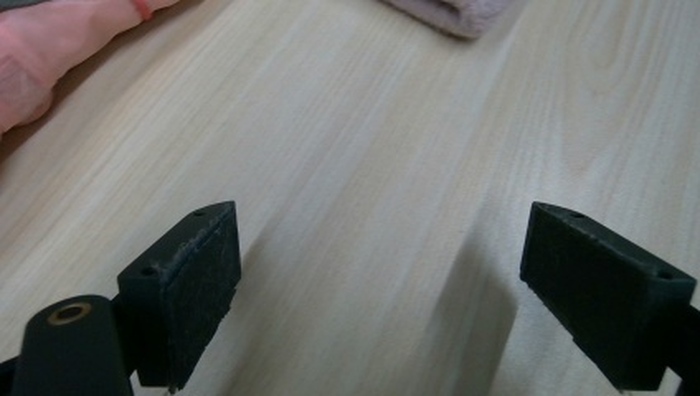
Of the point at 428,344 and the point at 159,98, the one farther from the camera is the point at 159,98.
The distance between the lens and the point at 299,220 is 0.113 m.
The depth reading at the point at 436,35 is 0.144 m.
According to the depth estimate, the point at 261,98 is 0.130 m from the camera.
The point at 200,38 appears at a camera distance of 0.139 m.
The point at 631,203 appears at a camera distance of 0.120 m.
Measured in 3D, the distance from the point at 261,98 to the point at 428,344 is 0.099 m.
